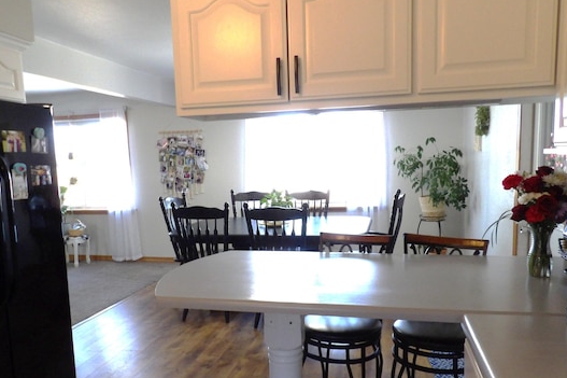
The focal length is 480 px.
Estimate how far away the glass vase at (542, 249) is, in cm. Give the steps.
Opposite edges: (541, 226), (538, 278)
Physical span ≈ 18.9 cm
Span in pixels = √((541 − 538)² + (278 − 226)²) = 52 px
Depth = focal length × physical span ÷ span in pixels = 480 × 18.9 ÷ 52 = 174.5 cm
